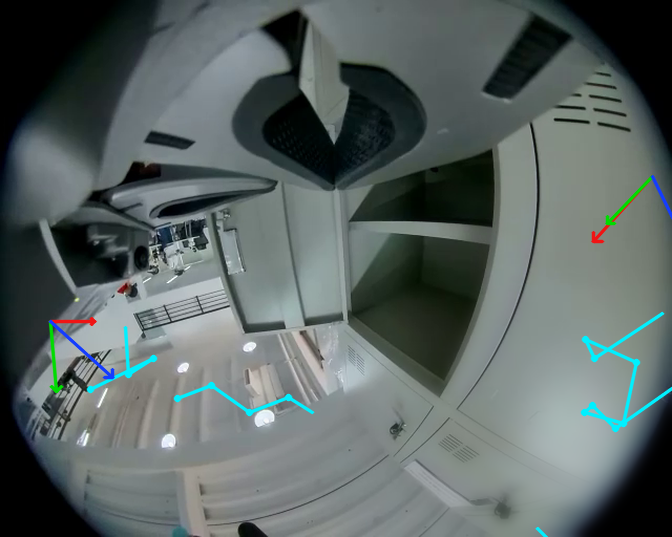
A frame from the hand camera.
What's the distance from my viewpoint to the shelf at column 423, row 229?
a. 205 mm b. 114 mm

a

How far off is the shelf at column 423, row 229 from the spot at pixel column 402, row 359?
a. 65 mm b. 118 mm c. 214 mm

c

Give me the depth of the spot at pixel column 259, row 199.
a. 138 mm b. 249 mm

b

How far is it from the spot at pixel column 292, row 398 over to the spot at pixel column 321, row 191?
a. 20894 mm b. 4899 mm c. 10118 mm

b

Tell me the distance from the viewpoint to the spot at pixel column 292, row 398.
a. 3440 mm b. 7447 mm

a

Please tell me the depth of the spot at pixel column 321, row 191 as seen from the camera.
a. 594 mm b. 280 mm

b

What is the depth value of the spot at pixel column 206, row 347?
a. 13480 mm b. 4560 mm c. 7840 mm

b

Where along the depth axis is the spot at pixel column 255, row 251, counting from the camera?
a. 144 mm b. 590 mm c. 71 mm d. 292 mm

d

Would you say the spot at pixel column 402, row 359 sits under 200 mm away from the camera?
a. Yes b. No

b

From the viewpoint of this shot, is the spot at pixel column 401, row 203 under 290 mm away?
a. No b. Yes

a

